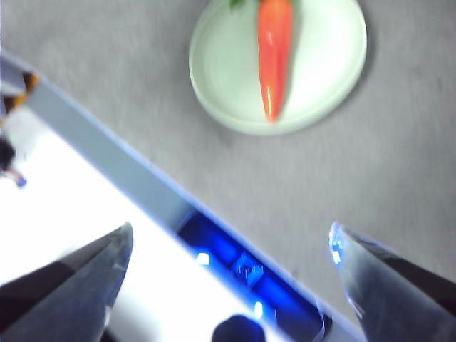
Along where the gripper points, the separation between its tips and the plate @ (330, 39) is 27.6 centimeters.
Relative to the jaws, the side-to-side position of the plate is 10.9 centimeters right.
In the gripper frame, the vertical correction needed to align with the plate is 7.8 centimeters up.
